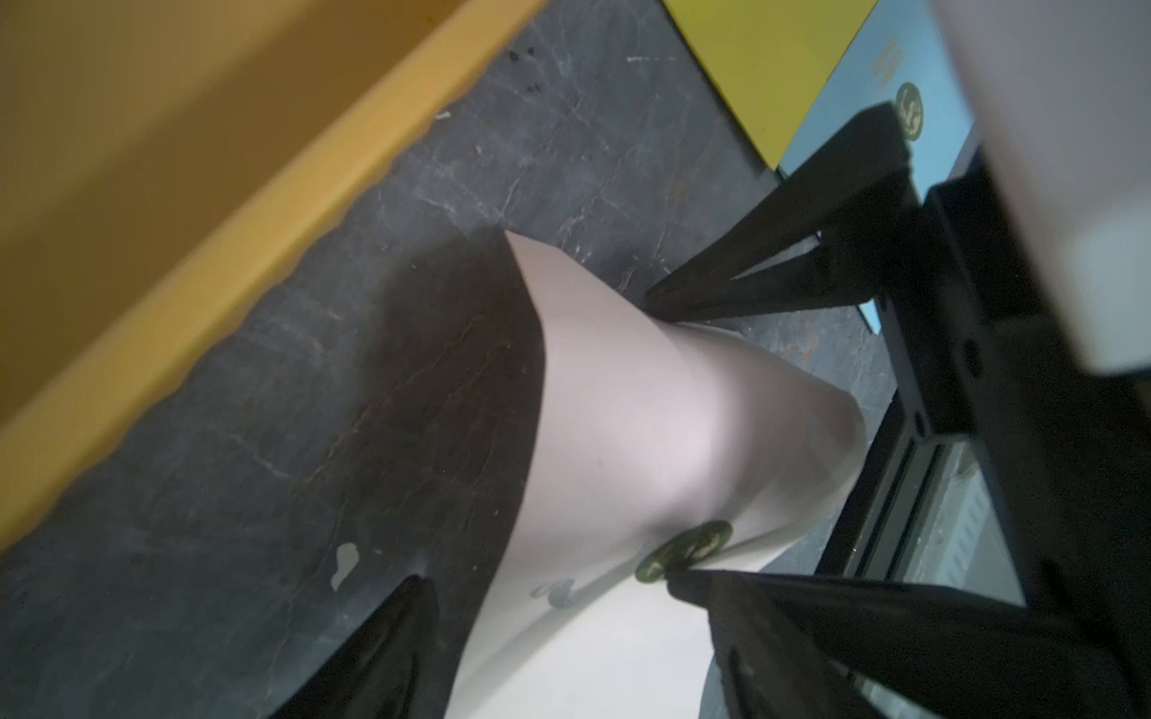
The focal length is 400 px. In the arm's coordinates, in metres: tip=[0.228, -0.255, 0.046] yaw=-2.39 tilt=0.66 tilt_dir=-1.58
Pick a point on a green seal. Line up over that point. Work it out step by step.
Green seal: at (909, 100)
Where the gripper would land: (515, 529)
Gap right in the picture ≈ 0.236 m
Gap up in the picture ≈ 0.189 m
Picture right, in the arm's axes = (cos(yaw), sin(yaw)) = (cos(-2.39), sin(-2.39)) = (-0.731, -0.683)
Picture up, in the arm's axes = (-sin(yaw), cos(yaw)) = (0.683, -0.731)
Move = gap right × picture right + gap up × picture up = 0.236 × (-0.731, -0.683) + 0.189 × (0.683, -0.731) = (-0.043, -0.299) m
Target = tip + move = (0.228, -0.255) + (-0.043, -0.299) = (0.185, -0.554) m
Distance to move = √((-0.043)² + (-0.299)²) = 0.302 m
Lined up before moving (within 0.02 m)? 0.302 ≥ 0.02, so no
